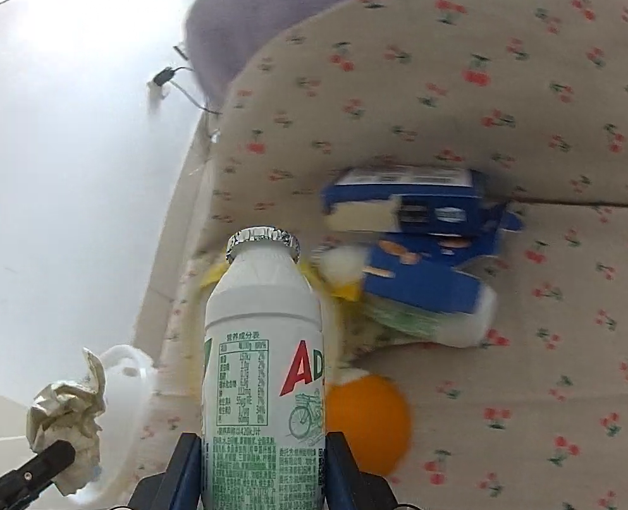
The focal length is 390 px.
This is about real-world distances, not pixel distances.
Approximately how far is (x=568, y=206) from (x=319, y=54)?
7.04 inches

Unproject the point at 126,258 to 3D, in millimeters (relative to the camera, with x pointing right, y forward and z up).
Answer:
(-438, 845, 6)

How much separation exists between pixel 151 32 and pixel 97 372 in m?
1.532

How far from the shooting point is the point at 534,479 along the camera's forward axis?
0.484 ft

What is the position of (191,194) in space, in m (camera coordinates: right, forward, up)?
(-0.372, 1.164, 0.197)

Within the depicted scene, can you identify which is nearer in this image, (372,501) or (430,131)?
(372,501)

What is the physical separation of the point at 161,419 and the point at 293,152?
0.230 meters

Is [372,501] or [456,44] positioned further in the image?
[456,44]

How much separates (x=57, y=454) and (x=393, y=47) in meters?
0.324

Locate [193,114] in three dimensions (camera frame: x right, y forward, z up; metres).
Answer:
(-0.426, 1.350, 0.547)

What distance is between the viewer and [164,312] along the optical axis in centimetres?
88.9

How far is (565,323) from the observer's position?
0.615 feet

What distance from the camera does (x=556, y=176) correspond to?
20.7 cm

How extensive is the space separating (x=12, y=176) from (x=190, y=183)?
0.606 metres

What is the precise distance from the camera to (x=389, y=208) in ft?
0.698

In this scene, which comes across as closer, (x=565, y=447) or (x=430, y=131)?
(x=565, y=447)

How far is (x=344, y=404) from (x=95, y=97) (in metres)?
1.092

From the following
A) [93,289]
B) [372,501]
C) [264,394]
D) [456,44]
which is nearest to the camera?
[372,501]

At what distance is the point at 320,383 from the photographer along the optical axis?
0.107 metres

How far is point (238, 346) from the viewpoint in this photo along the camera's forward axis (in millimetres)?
103

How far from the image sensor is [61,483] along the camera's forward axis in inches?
7.62

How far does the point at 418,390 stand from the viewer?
0.206 m

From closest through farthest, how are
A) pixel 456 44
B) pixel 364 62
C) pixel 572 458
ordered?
1. pixel 572 458
2. pixel 456 44
3. pixel 364 62
